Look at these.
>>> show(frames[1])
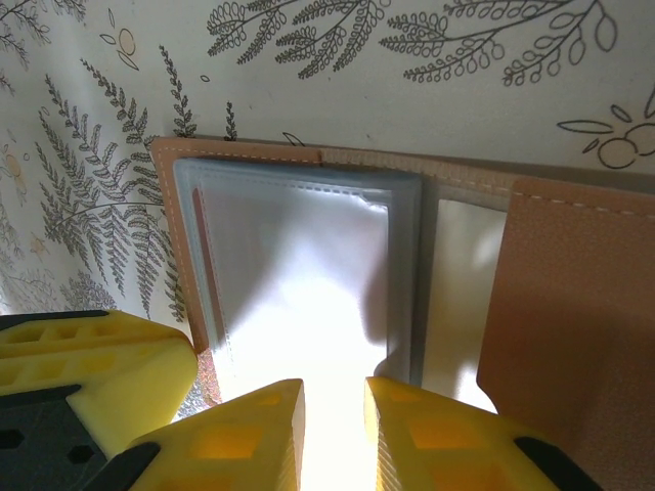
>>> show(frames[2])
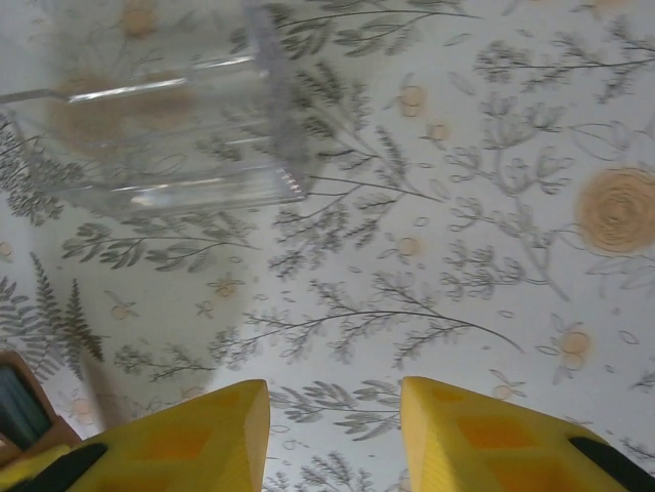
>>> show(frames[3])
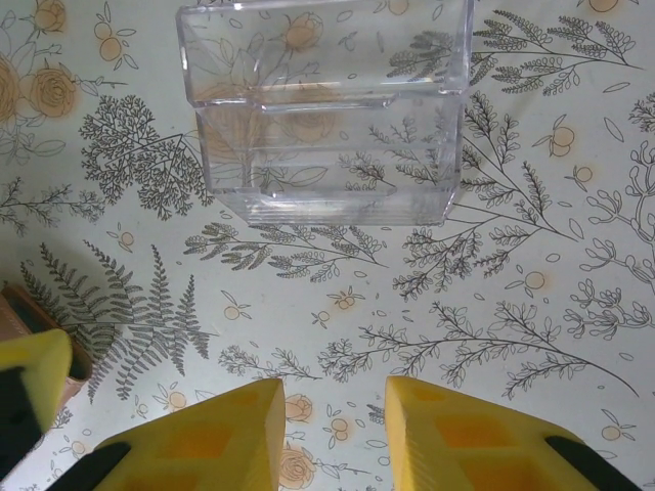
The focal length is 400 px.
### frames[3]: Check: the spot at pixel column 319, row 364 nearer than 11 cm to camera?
Nope

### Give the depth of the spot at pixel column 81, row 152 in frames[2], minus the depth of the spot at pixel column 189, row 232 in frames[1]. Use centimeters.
9.1 cm

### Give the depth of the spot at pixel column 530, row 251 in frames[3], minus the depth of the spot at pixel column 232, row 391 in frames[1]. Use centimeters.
5.9 cm

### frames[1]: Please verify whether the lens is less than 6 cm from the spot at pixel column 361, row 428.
Nope

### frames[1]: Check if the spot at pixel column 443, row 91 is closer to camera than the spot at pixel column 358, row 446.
Yep

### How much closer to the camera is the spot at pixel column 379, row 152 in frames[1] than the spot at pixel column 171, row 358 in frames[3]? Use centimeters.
14.9 cm

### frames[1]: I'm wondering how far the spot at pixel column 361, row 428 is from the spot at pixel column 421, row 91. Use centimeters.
Around 8.1 cm

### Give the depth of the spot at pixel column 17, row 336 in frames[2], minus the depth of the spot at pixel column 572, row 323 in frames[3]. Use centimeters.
3.3 cm

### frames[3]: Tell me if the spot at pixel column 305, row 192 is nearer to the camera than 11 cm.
Nope

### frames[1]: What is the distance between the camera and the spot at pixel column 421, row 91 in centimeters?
Around 7.7 cm

